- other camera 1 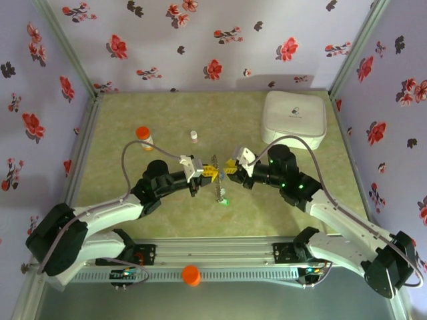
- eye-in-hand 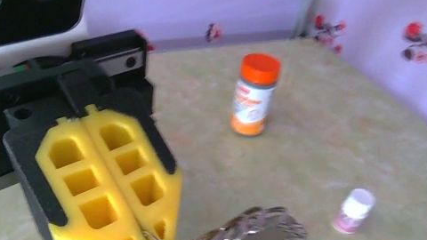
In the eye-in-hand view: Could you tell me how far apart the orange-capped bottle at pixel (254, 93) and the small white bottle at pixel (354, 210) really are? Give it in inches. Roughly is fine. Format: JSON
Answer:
{"result_in": 7}
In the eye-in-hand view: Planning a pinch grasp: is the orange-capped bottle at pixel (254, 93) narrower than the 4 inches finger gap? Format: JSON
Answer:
{"result": true}
